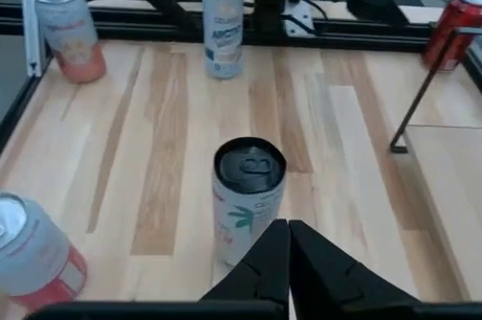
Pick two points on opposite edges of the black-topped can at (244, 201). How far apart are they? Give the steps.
Actual span ≈ 5.0 cm
Opposite edges: (214, 201), (280, 201)
Span in pixels = 280 − 214 = 66 px
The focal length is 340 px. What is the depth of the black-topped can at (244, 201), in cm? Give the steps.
Distance from the camera = focal length × actual span / span in pixels = 340 × 5.0 / 66 = 25.8 cm
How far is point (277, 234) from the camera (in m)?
0.09
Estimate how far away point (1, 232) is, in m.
0.24
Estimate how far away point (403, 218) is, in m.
0.42
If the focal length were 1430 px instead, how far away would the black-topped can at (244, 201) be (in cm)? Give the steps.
Distance from the camera = focal length × actual span / span in pixels = 1430 × 5.0 / 66 = 108.3 cm
